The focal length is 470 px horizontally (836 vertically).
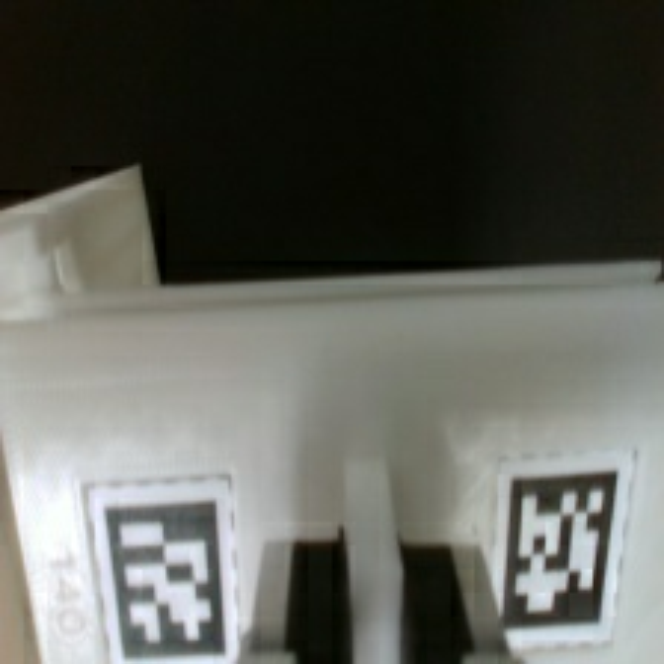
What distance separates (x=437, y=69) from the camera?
142mm

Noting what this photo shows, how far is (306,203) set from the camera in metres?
0.146

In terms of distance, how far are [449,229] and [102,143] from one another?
4.21 inches

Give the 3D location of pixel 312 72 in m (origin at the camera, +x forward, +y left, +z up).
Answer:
(0.140, 0.007, 0.043)

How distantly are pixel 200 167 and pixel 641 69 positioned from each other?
0.137 meters

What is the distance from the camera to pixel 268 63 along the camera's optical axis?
0.139 metres

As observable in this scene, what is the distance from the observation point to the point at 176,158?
0.464 feet

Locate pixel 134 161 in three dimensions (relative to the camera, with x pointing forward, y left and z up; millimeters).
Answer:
(141, 60, 28)

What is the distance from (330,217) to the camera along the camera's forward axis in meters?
0.147

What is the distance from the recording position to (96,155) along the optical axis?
0.140 m

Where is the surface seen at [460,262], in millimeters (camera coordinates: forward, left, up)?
(152, -40, 12)

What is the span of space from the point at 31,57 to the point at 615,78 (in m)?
0.174

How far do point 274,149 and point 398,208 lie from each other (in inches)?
1.58

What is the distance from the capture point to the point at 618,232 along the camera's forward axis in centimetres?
15.3

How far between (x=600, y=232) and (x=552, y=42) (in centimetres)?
3.9

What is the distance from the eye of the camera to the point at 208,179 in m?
0.143

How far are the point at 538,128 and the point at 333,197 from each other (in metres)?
0.065

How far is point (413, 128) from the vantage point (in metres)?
0.144
